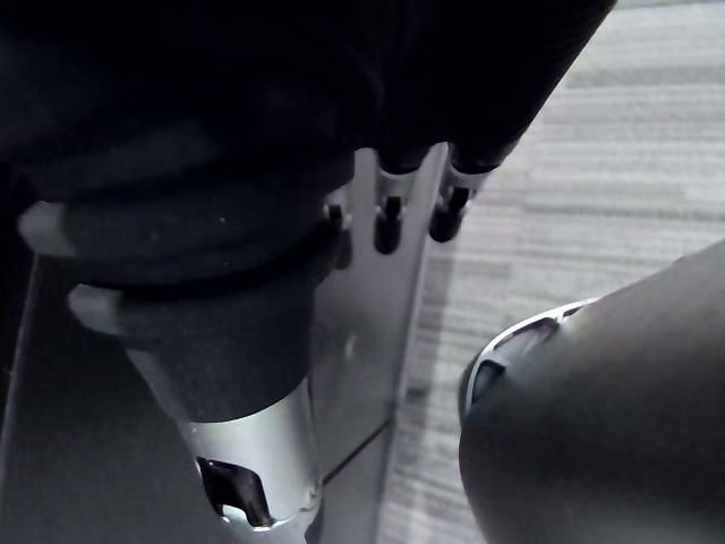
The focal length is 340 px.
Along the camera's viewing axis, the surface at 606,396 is 0.09 meters out.
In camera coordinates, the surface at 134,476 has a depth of 0.08 meters.
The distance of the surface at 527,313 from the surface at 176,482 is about 0.56 meters.
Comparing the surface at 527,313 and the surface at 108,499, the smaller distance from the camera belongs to the surface at 108,499.
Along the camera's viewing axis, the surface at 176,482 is 0.09 meters out.
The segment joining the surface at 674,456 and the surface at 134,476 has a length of 0.14 meters.
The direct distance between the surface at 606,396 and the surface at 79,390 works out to 0.12 meters.
